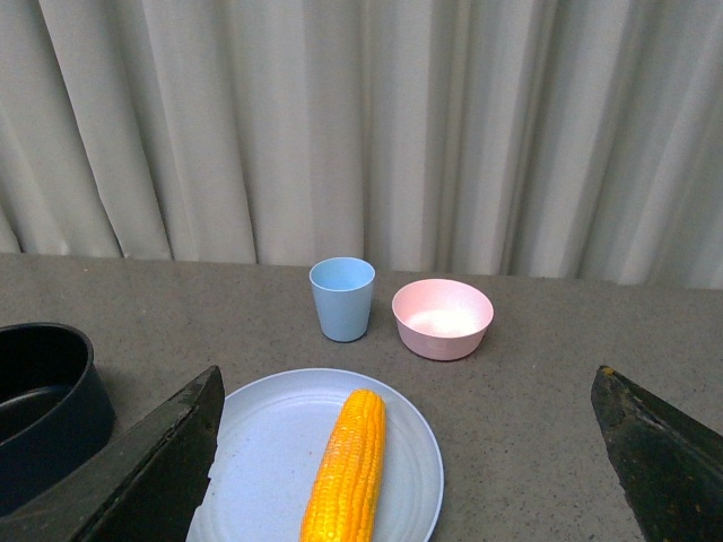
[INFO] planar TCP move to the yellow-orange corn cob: Left by 20 mm; down by 224 mm.
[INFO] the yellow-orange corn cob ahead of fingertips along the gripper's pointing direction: 123 mm.
